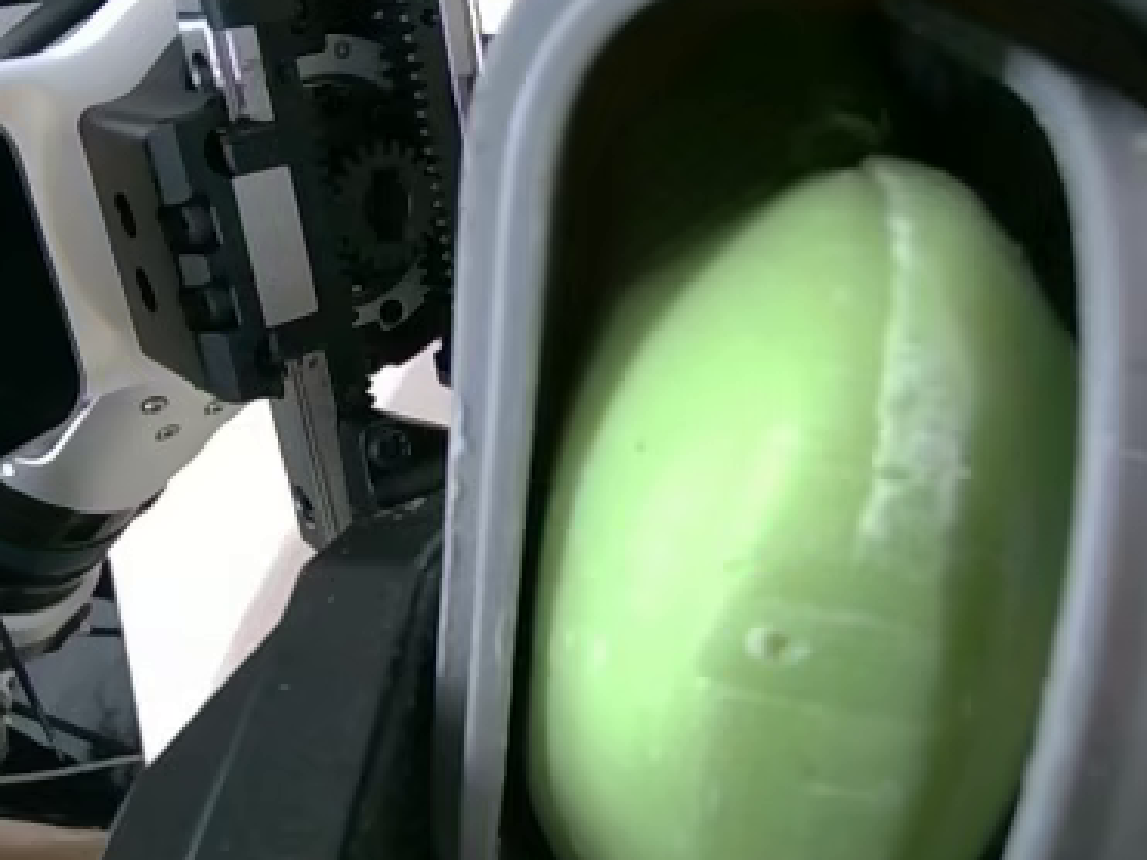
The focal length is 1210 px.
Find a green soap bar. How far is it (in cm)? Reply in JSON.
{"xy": [799, 576], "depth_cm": 5.4}
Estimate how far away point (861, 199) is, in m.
0.061
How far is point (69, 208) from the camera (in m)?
0.149
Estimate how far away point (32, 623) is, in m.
0.318
